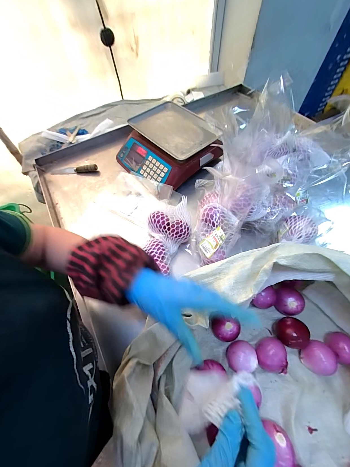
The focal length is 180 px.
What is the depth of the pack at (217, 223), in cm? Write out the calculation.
Edges: (208, 191), (223, 259)
Actual size ≈ 20.3 cm
Apparent size = √((223 - 208)² + (259 - 191)²) = 70 px
Distance = focal length × actual size / apparent size = 180 × 20.3 / 70 = 52.2 cm
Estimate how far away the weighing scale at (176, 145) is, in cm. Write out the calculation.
Edges: (126, 171), (200, 118)
Actual size ≈ 37.2 cm
Apparent size = √((200 - 126)² + (171 - 118)²) = 91 px
Distance = focal length × actual size / apparent size = 180 × 37.2 / 91 = 73.6 cm
